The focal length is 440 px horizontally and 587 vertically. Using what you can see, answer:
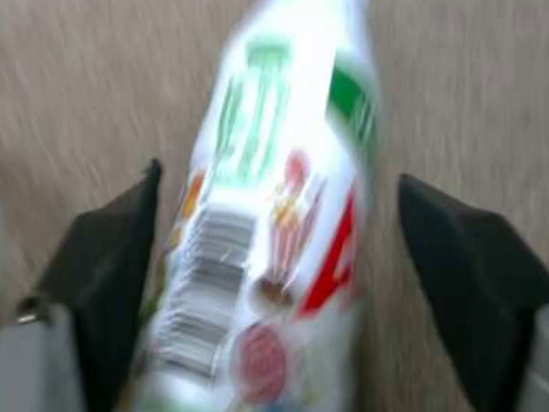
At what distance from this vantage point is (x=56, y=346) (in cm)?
7.0

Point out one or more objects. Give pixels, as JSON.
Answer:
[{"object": "red-green printed label", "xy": [266, 253]}]

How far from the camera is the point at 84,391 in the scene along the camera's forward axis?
0.258 feet

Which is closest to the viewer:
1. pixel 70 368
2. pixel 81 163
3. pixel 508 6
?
pixel 70 368

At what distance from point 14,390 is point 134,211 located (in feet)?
0.142

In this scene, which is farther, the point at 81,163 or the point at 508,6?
the point at 508,6

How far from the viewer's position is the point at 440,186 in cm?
16.0

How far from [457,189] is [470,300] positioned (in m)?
0.073

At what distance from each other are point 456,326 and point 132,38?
0.427ft

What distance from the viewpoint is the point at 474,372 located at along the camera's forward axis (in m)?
0.092

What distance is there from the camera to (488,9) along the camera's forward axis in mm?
191

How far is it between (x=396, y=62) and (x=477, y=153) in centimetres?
4.0

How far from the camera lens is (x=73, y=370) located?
7.4cm

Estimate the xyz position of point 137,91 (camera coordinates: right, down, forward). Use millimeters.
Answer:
(-49, -30, 156)

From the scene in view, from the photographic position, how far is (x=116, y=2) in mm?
166

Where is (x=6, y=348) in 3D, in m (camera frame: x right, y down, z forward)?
(-0.043, 0.017, 0.068)

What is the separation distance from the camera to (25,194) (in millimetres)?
138

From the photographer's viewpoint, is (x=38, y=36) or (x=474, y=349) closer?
(x=474, y=349)
